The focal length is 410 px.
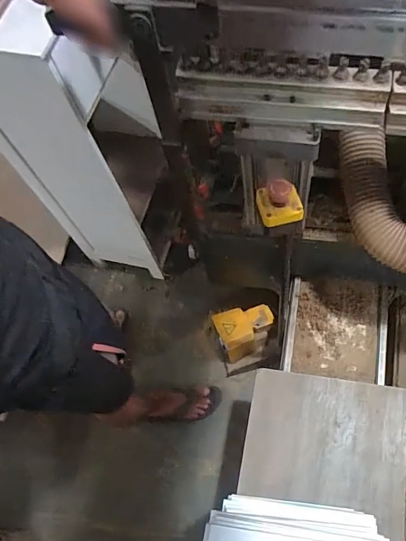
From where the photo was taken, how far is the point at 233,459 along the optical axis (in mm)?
1221

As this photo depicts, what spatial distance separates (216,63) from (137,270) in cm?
99.9

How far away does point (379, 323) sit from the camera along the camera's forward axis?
108.6 centimetres

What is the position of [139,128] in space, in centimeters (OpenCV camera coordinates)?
(-19.8, -45.7, 158.2)

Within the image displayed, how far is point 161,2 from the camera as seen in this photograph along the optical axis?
676 mm

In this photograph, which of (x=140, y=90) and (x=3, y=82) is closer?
(x=3, y=82)

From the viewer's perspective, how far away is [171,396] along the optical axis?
4.433ft

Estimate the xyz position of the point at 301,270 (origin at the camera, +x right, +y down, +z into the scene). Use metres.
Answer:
(0.295, 0.018, 1.177)

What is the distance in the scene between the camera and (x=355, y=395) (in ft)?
3.176

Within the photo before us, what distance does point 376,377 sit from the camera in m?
1.017

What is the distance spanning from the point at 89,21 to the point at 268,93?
28.5 cm

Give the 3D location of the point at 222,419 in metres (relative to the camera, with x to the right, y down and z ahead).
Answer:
(0.072, 0.513, 1.289)

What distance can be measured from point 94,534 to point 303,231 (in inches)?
43.37

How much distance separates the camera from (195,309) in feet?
5.221

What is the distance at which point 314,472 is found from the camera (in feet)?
2.943

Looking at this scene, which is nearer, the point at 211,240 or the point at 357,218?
the point at 357,218

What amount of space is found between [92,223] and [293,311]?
28.73 inches

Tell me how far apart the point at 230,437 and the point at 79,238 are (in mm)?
878

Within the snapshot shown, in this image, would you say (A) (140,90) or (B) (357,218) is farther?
(A) (140,90)

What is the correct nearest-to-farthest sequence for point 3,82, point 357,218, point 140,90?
1. point 357,218
2. point 3,82
3. point 140,90

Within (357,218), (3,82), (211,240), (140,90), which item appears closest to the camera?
(357,218)

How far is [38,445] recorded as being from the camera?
134.6cm

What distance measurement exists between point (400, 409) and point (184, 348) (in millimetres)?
831
